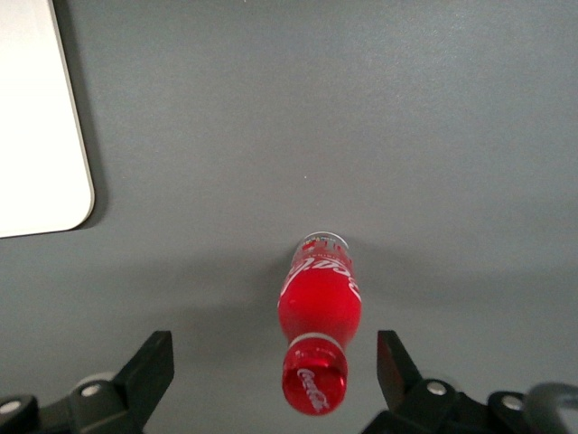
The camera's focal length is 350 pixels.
* **camera depth of point 460,26 (centimetres):** 27.2
* **point 234,165 depth (centimetres):** 30.3
* **point 532,44 camera distance (centimetres):** 27.0
* **point 289,172 distance from viewpoint (centimetres):** 30.1
* **estimated 3D distance, point 460,26 to point 35,129 (centimetres):** 37.1
* **point 35,129 depth (from camera) (centimetres):** 30.8
